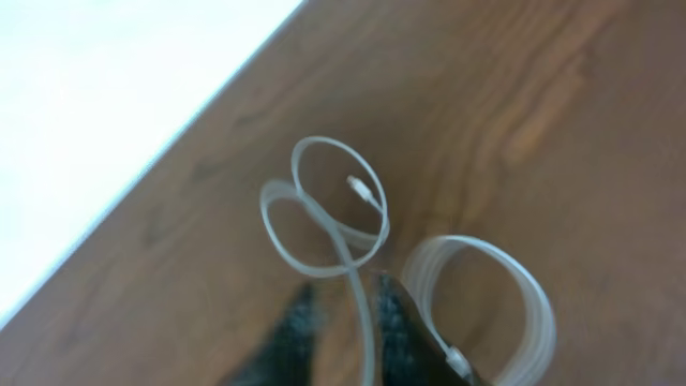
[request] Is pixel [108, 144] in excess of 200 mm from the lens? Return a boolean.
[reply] true
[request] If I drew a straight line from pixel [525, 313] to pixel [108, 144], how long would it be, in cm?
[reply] approximately 44.8 cm
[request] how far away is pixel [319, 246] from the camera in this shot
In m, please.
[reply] approximately 0.311 m
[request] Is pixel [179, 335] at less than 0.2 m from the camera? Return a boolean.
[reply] false
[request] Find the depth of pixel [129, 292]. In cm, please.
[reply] approximately 37.1 cm
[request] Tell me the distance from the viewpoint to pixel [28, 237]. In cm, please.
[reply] approximately 39.9 cm
